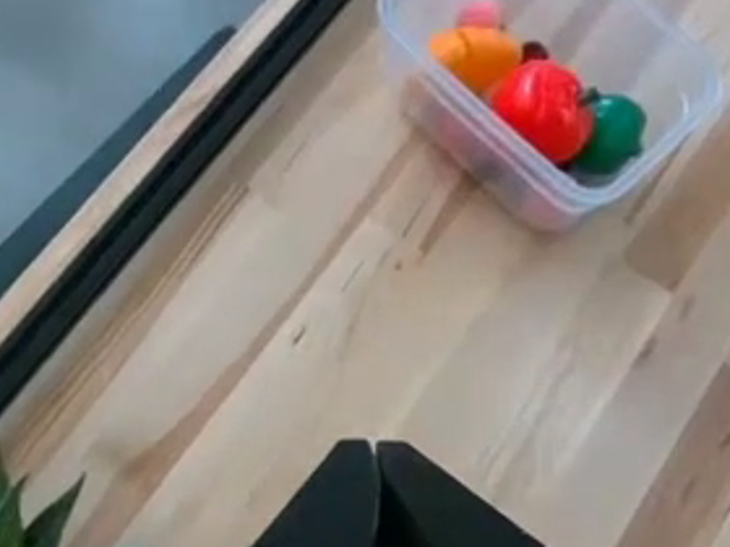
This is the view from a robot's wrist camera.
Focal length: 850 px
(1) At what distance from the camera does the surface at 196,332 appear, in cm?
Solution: It's about 47.4 centimetres away.
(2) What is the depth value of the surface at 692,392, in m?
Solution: Depth: 0.497 metres.
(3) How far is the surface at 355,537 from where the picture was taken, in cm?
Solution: Approximately 7.5 centimetres.
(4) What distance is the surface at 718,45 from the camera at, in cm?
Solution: It's roughly 58.8 centimetres from the lens.
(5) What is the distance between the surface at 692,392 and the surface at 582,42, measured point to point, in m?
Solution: roughly 0.236 metres
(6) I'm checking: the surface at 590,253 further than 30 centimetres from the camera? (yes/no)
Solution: Yes.
